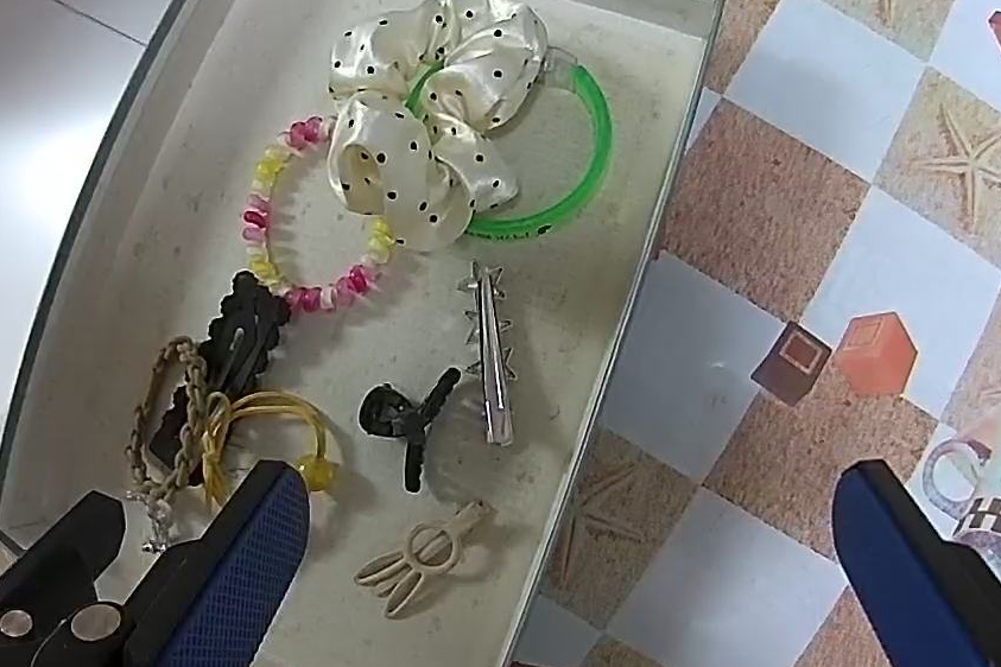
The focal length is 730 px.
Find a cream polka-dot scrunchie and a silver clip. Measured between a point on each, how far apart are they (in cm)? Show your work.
Cream polka-dot scrunchie: at (424, 169), depth ≈ 21.2 cm
Silver clip: at (491, 324), depth ≈ 24.9 cm
Difference in the image plane ≈ 5.1 cm
Depth difference = 24.9 - 21.2 = 3.7 cm
Distance = √(difference in the image plane² + depth difference²) = √(5.1² + 3.7²) = 6.3 cm
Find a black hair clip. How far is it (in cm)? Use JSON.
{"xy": [392, 415], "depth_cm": 23.7}
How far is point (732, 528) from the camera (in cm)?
24.1
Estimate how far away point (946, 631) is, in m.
0.07
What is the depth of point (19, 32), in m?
0.98
